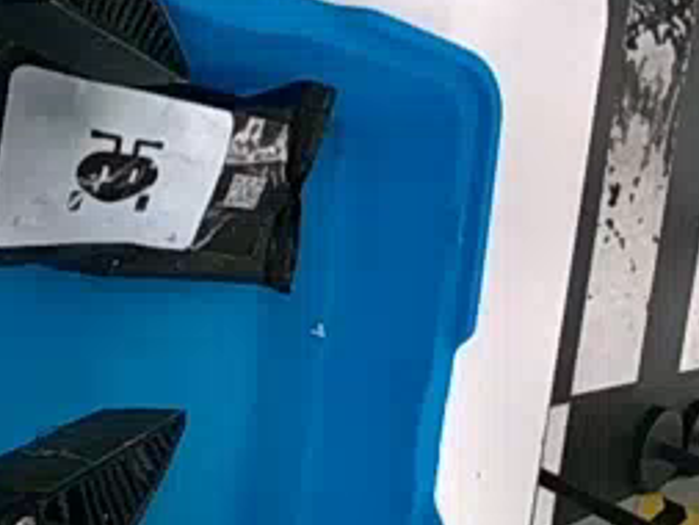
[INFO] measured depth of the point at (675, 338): 7 feet
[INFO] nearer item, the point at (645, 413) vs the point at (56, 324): the point at (56, 324)
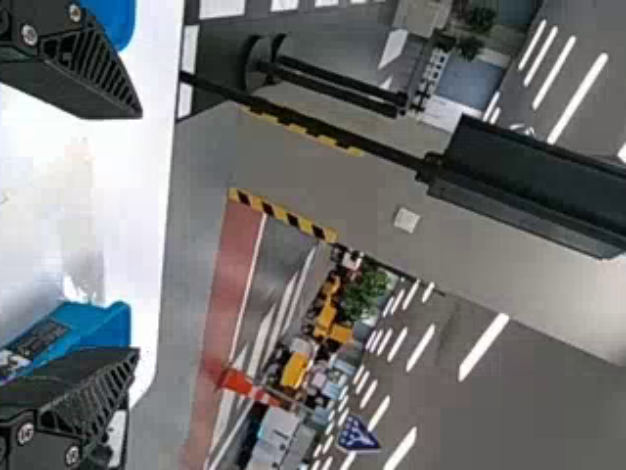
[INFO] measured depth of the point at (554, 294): 8 feet
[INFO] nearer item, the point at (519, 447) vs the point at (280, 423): the point at (519, 447)
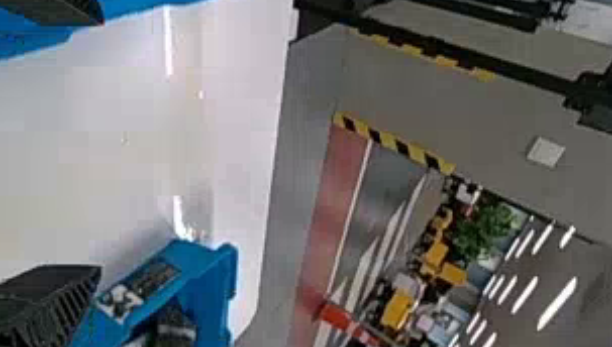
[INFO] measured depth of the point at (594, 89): 4 feet
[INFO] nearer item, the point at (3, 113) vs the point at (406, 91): the point at (3, 113)
